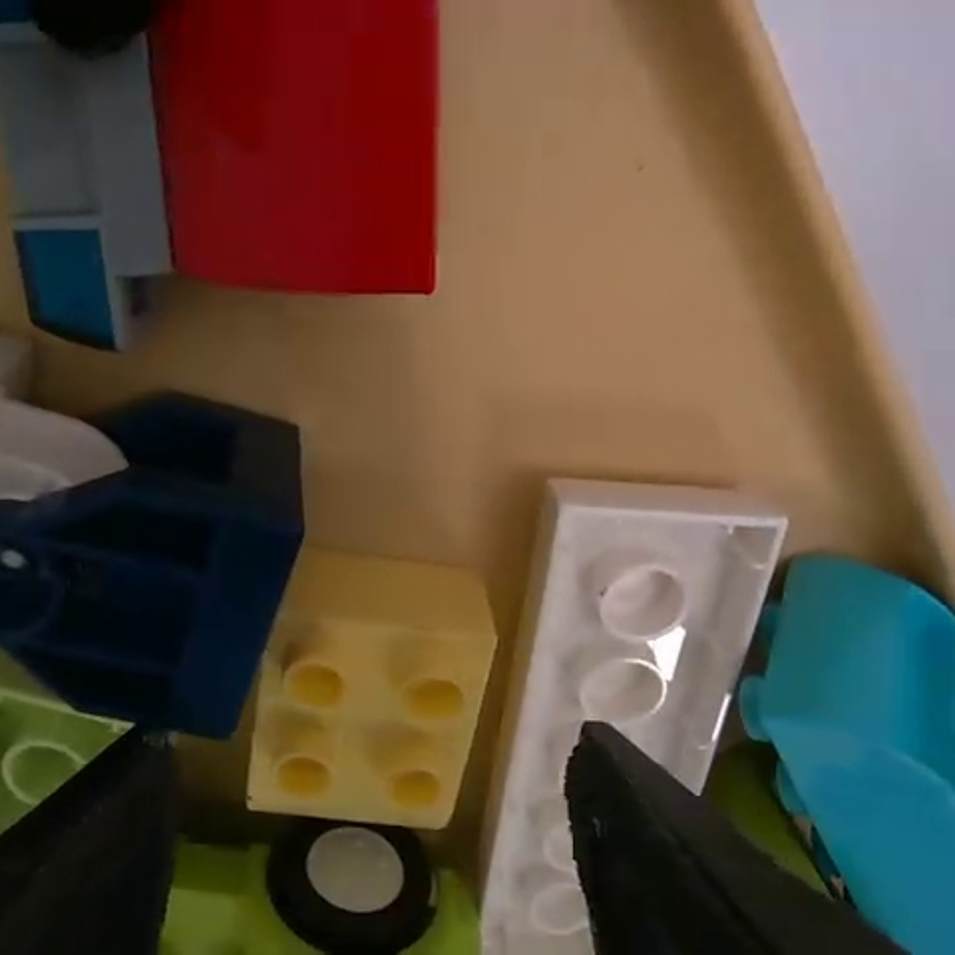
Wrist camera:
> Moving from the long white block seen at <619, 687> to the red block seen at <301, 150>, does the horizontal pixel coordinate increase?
no
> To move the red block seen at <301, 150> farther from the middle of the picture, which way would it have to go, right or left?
left
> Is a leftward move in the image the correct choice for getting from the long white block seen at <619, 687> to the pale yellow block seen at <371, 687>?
yes
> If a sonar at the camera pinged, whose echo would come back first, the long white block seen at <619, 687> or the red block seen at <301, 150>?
the red block
